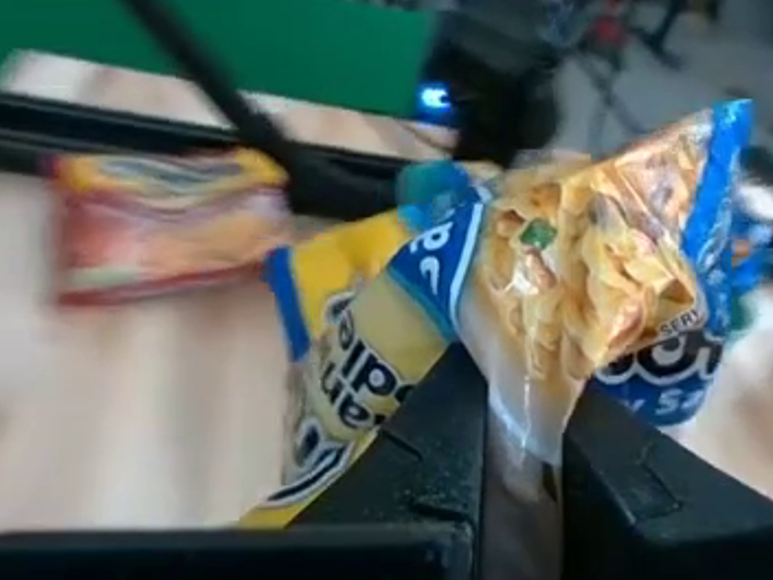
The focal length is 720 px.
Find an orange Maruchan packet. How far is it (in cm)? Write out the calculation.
Location: (174, 220)
Edges: (56, 231), (288, 218)
Apparent size = sqrt((288 - 56)**2 + (231 - 218)**2) = 232 px
Actual size ~ 12.7 cm
Distance = focal length * actual size / apparent size = 720 * 12.7 / 232 = 39.4 cm
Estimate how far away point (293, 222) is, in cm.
49.8
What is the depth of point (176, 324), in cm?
38.8
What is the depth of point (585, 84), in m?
3.413
